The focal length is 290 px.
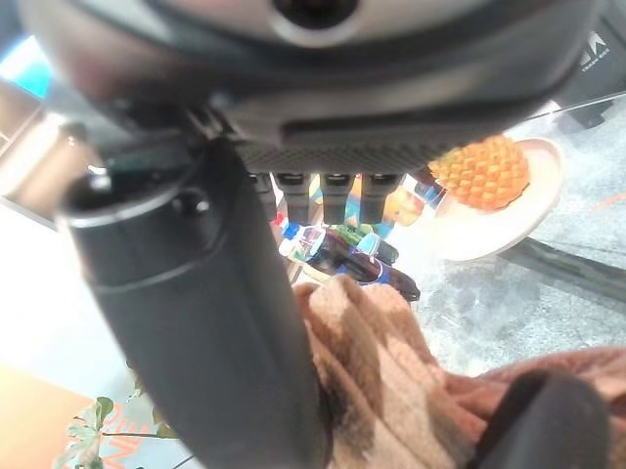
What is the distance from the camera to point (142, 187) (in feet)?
0.171

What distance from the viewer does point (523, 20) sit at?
41 millimetres

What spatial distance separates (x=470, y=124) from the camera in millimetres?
56

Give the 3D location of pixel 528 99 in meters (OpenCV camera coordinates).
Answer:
(0.038, -0.025, 0.052)

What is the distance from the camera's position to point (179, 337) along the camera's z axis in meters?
0.060

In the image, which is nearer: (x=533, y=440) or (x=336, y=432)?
(x=533, y=440)

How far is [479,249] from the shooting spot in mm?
346

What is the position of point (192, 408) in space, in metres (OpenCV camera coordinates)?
(-0.028, 0.039, 0.069)

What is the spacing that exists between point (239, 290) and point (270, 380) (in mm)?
25

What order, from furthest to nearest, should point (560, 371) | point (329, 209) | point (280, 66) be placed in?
point (329, 209) → point (560, 371) → point (280, 66)

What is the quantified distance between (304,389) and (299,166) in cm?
6.0

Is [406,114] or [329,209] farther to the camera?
[329,209]

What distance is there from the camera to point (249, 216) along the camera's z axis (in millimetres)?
62

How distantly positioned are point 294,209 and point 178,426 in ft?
0.339

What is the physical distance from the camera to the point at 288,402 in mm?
76

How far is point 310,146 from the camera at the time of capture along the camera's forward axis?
61 mm

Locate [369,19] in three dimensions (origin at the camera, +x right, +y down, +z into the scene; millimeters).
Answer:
(8, -31, 41)

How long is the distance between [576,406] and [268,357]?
71mm

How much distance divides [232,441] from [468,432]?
6.9 cm

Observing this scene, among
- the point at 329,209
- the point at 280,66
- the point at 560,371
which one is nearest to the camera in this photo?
the point at 280,66

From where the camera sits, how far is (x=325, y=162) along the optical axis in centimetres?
7.9

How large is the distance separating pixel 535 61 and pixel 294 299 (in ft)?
0.216

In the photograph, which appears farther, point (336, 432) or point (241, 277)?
point (336, 432)
